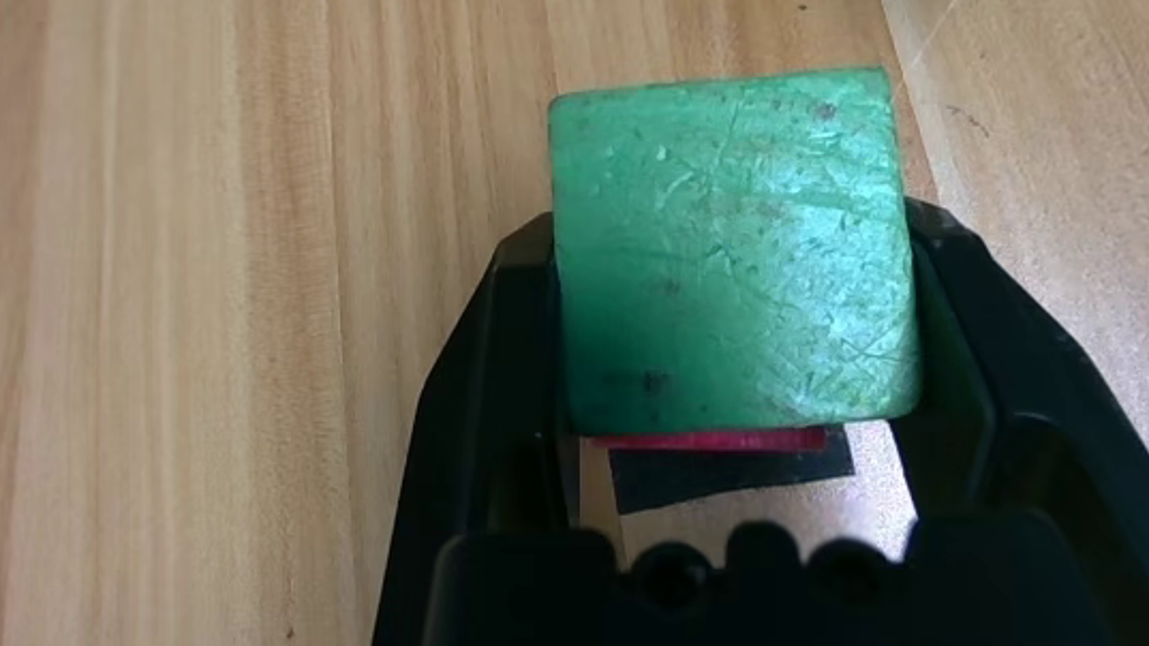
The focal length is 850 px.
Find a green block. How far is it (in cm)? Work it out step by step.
Pixel: (732, 247)
Edge pixels: (557, 269), (907, 241)
Apparent size = sqrt((907 - 557)**2 + (269 - 241)**2) = 351 px
Physical size ~ 4.0 cm
Distance from the camera = focal length * physical size / apparent size = 850 * 4.0 / 351 = 9.7 cm
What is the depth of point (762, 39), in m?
0.203
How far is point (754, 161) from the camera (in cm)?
9.9
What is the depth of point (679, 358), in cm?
9.7
